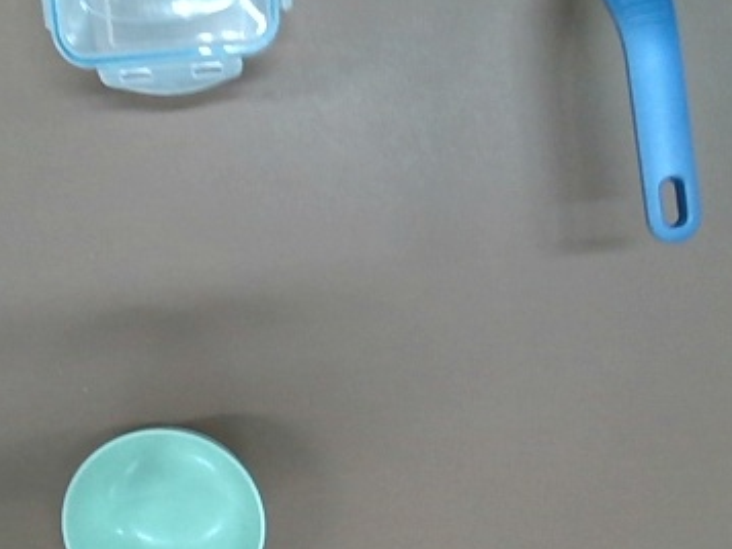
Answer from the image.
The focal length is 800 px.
Query: Has the green bowl at (165, 521) got more than 300 mm of space between it and the camera? Reply YES or NO.
Result: YES
Query: If I'm looking through this camera, how far away is pixel (292, 252) (millimeters)? Reply in plain English.
Result: 541 mm or so.
Query: Along the viewing direction, how far away is pixel (413, 15) (millimeters)? Reply in plain English.
Result: 528 mm.
